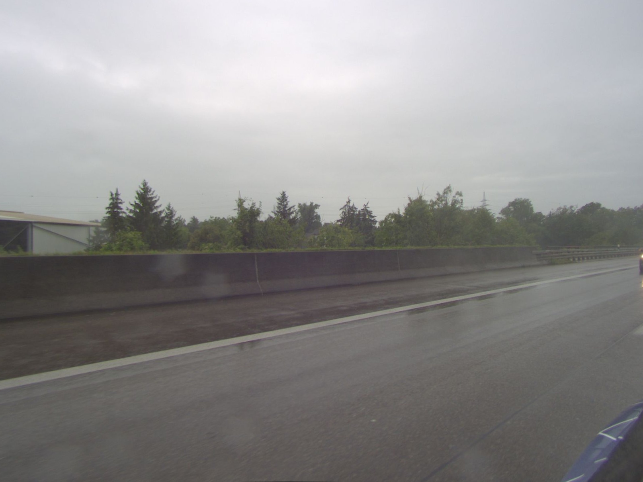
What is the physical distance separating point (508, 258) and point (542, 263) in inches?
160

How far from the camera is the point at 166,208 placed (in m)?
45.8

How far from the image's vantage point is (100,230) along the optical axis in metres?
39.5

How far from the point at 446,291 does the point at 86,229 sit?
45.4 m

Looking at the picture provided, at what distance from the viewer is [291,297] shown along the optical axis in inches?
424

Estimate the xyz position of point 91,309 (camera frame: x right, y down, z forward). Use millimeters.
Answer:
(-4662, 1332, 7786)

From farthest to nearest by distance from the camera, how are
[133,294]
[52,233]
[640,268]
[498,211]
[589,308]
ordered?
[52,233], [498,211], [640,268], [589,308], [133,294]

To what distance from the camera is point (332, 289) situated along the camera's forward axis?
484 inches

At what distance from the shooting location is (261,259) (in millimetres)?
11120

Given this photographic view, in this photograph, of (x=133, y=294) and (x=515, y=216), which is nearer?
(x=133, y=294)

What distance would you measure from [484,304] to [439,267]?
26.4 feet

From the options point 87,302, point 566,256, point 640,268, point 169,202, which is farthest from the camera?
point 169,202

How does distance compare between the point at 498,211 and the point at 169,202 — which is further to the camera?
the point at 169,202

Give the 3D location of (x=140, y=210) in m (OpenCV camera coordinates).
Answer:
(-20.28, -3.33, 43.25)

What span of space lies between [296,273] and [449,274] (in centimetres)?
836

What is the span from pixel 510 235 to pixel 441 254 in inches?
790

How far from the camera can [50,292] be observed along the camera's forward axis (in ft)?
24.6

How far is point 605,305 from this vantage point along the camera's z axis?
31.3 feet

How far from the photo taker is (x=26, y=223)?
3728cm

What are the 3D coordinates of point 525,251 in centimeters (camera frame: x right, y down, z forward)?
(1160, 57, 2376)

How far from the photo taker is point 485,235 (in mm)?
37045

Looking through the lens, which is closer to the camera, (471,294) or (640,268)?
(471,294)

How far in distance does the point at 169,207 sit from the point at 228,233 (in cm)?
3200
